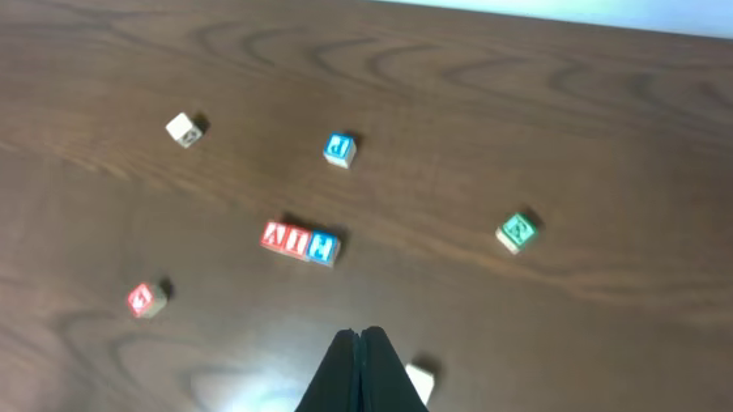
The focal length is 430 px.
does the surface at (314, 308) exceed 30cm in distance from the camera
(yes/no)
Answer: yes
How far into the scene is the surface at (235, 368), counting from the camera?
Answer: 50.5cm.
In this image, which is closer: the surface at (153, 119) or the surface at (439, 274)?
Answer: The surface at (439, 274) is closer.
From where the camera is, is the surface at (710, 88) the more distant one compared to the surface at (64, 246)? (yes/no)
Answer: no
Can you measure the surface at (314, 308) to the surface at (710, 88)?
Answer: About 53.8cm, straight-line.
